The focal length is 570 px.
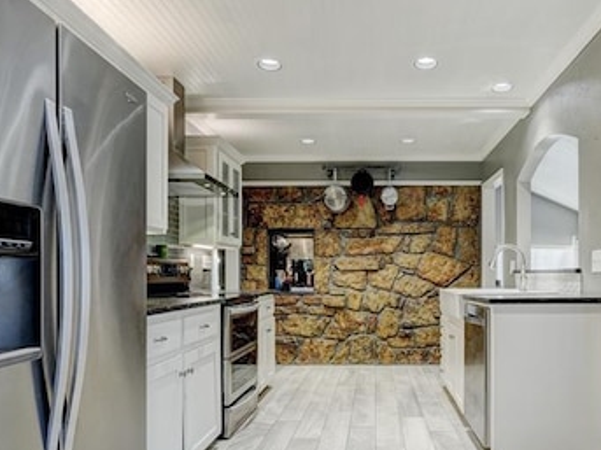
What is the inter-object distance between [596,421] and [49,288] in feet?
9.08

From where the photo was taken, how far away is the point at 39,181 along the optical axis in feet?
5.03

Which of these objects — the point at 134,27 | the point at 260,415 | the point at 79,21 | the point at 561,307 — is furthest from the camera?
the point at 260,415

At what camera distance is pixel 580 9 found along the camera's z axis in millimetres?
3046

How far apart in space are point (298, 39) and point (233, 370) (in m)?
2.15

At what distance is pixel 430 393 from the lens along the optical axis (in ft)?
16.4

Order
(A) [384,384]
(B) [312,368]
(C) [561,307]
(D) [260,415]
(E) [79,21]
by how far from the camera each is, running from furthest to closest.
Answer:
1. (B) [312,368]
2. (A) [384,384]
3. (D) [260,415]
4. (C) [561,307]
5. (E) [79,21]

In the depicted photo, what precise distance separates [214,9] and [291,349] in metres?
4.52

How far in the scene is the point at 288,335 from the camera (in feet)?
22.9

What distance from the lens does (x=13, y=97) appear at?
4.81 ft

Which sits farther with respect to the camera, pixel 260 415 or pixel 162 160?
pixel 260 415

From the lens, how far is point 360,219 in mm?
6982

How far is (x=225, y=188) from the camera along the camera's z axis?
4957 mm

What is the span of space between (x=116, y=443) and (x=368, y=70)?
3071 mm

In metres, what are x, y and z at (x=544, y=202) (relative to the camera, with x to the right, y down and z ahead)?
(3.11, -0.30, 7.03)

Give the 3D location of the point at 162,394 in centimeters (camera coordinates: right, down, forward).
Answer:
(-63, 79, 271)

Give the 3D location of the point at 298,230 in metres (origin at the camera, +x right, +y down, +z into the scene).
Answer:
(0.00, 0.08, 7.13)

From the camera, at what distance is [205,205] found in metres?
5.58

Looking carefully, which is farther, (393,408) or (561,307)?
(393,408)

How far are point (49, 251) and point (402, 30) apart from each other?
2542 mm

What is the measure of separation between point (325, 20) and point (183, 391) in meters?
2.16

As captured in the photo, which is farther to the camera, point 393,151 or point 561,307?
point 393,151

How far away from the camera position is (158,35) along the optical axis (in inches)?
146
